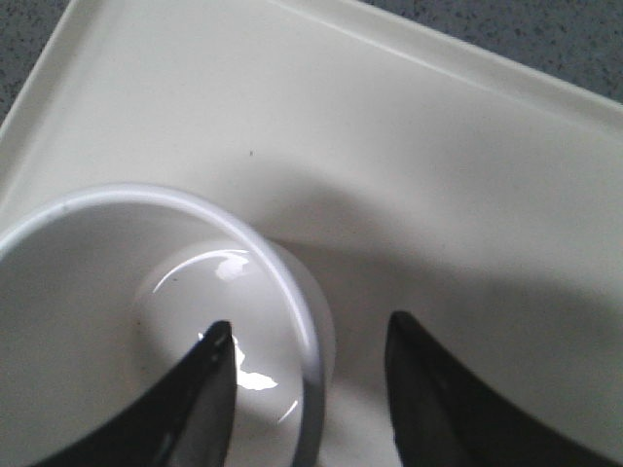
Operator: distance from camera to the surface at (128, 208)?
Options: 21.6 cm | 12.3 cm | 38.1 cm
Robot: 12.3 cm
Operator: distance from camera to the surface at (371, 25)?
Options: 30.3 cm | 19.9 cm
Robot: 19.9 cm
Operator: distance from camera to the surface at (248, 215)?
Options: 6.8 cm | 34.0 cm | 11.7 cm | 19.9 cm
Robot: 19.9 cm
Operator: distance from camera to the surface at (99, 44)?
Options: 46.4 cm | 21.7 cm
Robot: 21.7 cm
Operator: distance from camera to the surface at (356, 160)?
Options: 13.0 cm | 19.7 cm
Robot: 19.7 cm
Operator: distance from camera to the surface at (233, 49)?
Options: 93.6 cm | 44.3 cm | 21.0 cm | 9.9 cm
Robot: 21.0 cm
